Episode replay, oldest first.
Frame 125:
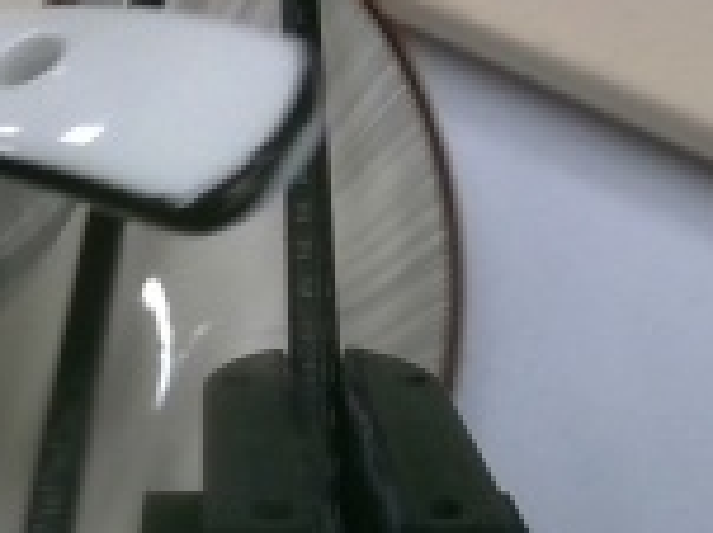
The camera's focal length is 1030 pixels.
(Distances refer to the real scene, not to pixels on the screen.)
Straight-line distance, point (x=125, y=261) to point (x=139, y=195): 9 centimetres.
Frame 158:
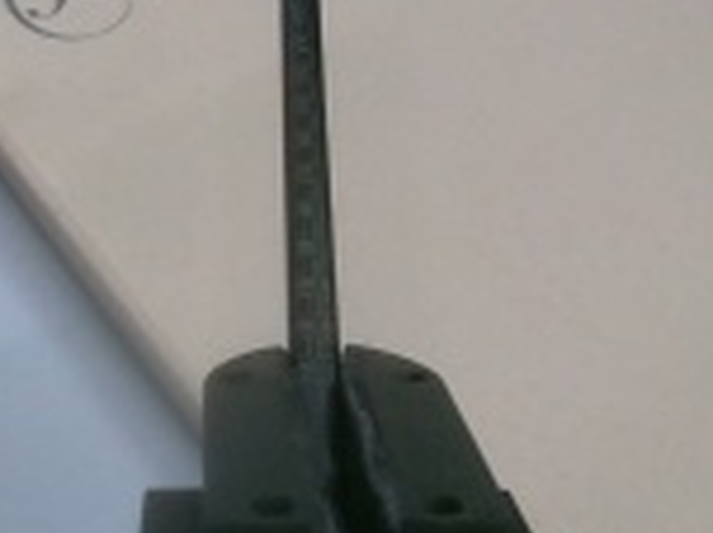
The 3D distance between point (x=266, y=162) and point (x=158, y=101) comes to 3 centimetres.
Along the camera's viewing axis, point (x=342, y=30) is 26 centimetres out.
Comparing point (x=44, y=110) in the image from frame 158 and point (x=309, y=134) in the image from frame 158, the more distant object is point (x=44, y=110) in the image from frame 158.
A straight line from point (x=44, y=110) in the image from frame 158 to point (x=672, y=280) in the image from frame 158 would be 15 centimetres long.
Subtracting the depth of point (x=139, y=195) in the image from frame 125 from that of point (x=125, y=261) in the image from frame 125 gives 9 centimetres.
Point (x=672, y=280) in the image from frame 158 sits 25 centimetres from the camera.
